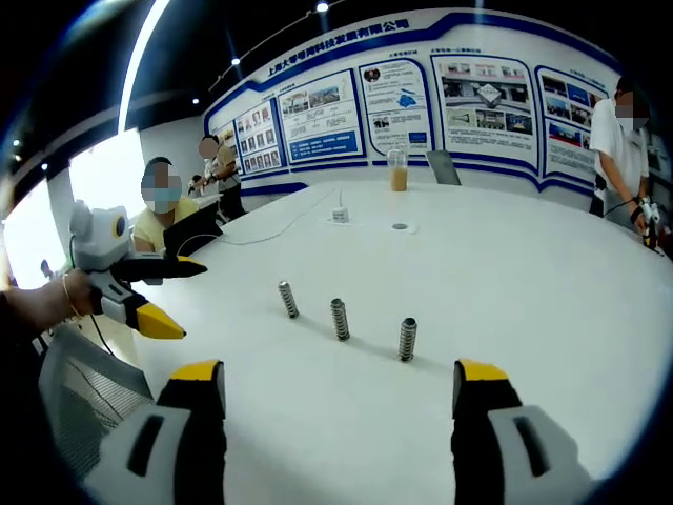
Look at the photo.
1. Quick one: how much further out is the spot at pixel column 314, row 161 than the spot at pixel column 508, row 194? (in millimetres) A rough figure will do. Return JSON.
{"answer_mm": 1860}
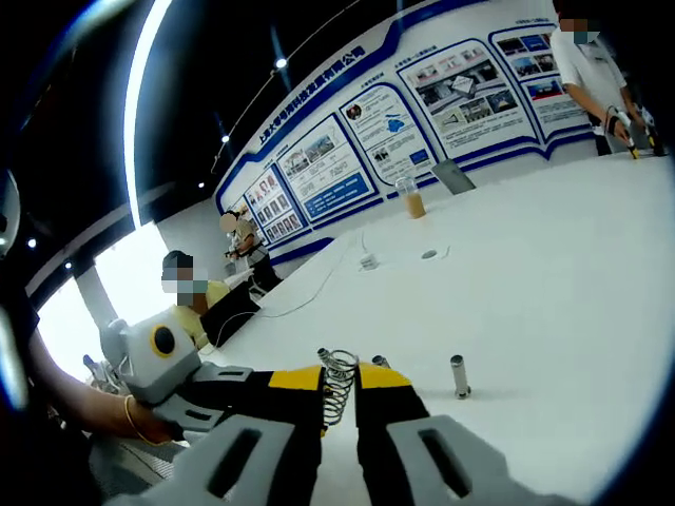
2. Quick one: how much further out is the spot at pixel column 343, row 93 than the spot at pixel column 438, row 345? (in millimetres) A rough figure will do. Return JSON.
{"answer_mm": 1630}
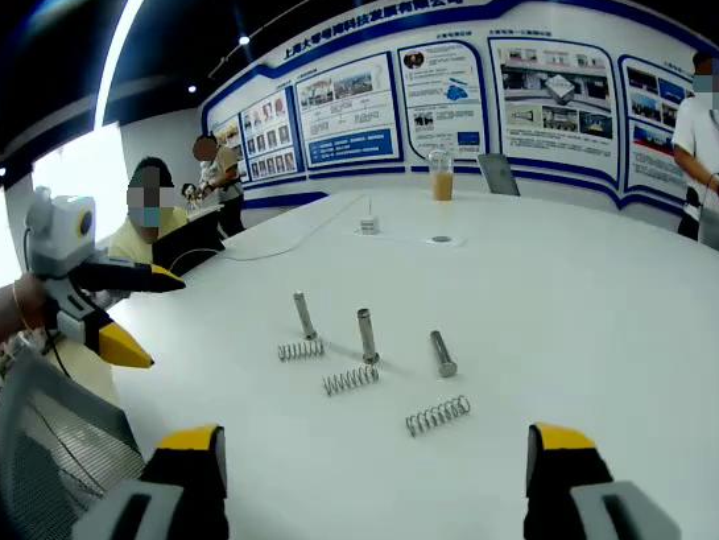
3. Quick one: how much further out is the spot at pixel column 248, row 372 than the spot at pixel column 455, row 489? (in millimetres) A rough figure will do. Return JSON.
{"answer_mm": 140}
